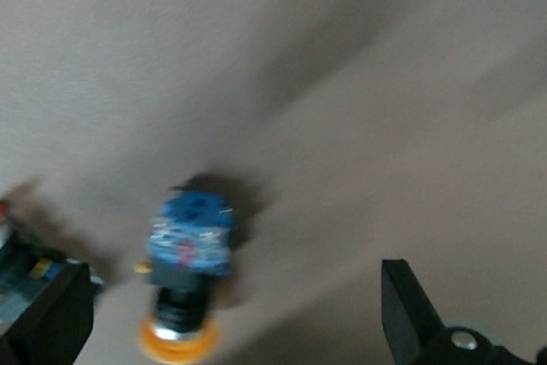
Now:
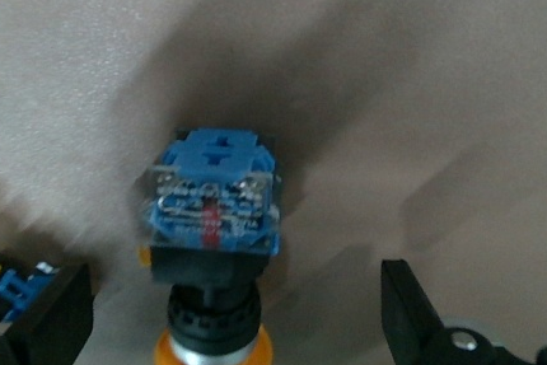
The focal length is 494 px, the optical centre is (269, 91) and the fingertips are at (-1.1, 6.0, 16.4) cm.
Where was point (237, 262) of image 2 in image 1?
[202, 278]
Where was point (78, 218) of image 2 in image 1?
[103, 234]
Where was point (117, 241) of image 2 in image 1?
[126, 253]
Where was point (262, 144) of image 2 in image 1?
[228, 205]
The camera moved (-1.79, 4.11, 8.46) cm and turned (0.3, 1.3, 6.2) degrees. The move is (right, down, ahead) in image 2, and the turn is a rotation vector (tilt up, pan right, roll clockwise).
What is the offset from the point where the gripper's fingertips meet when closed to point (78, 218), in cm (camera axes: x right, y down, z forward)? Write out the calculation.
Same point in image 1: (103, 234)
Lens distortion: small
Without the rotation = (103, 234) rotated by (-0.3, -1.3, -6.2) degrees = (107, 256)
Disparity in y = 256 - 218 = 38 px
Pixels from centre = 256 - 91 = 165 px
Depth = (focal length * move down - pixels from centre * move ahead) / disparity = (494 * 4.11 - 165 * 8.46) / 38 = (2030.34 - 1395.9) / 38 = 634.44 / 38 = 16.7 cm
Right of the camera = (x - centre x) * depth / focal length = (78 - 269) * 16.7 / 494 = -6.5 cm
Down from the camera = (y - centre y) * depth / focal length = (218 - 91) * 16.7 / 494 = 4.3 cm
From the fingertips = (right, down, depth) - fingertips = (-6.5, 4.3, 16.7) - (-1.1, 6.0, 16.4) = (-5.4, -1.7, 0.3) cm
Between the fingers? no
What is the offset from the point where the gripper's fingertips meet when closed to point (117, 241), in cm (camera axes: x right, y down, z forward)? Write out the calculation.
Same point in image 1: (126, 253)
Lens distortion: small
Without the rotation = (126, 253) rotated by (-0.3, -1.3, -6.2) degrees = (132, 272)
Disparity in y = 272 - 241 = 31 px
Pixels from centre = 272 - 91 = 181 px
Depth = (focal length * move down - pixels from centre * move ahead) / disparity = (494 * 4.11 - 181 * 8.46) / 31 = (2030.34 - 1531.26) / 31 = 499.08 / 31 = 16.1 cm
Right of the camera = (x - centre x) * depth / focal length = (117 - 269) * 16.1 / 494 = -5.0 cm
Down from the camera = (y - centre y) * depth / focal length = (241 - 91) * 16.1 / 494 = 4.9 cm
From the fingertips = (right, down, depth) - fingertips = (-5.0, 4.9, 16.1) - (-1.1, 6.0, 16.4) = (-3.9, -1.1, -0.3) cm
Between the fingers? maybe
